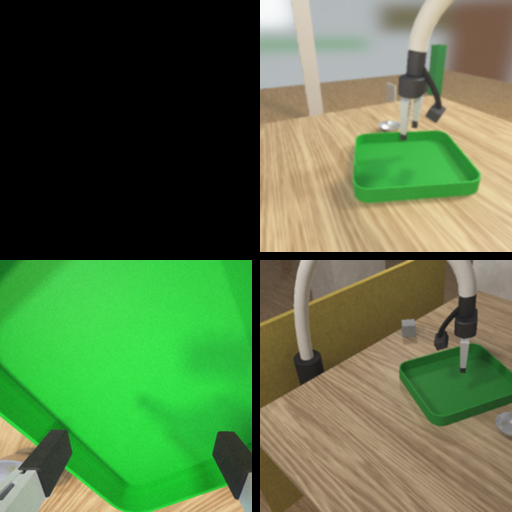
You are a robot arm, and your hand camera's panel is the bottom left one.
The tray seen at (x=147, y=365) sits 0.145 metres from the camera.
From the viewpoint of this photo, the spot at (x=62, y=321) is 0.137 metres away.
In the real scene, the tray seen at (x=147, y=365) and the spot at (x=36, y=294) are separated by 0.106 metres, point to point.
Of the spot at (x=135, y=357) and the spot at (x=168, y=503), the one with the larger depth is the spot at (x=168, y=503).
The estimated depth of the spot at (x=176, y=361) from the camera is 0.140 metres.
The spot at (x=41, y=367) lies at roughly 0.158 metres from the camera.
The distance from the camera to the spot at (x=141, y=393) is 0.158 metres.
The estimated depth of the spot at (x=36, y=294) from the camera is 0.131 metres.
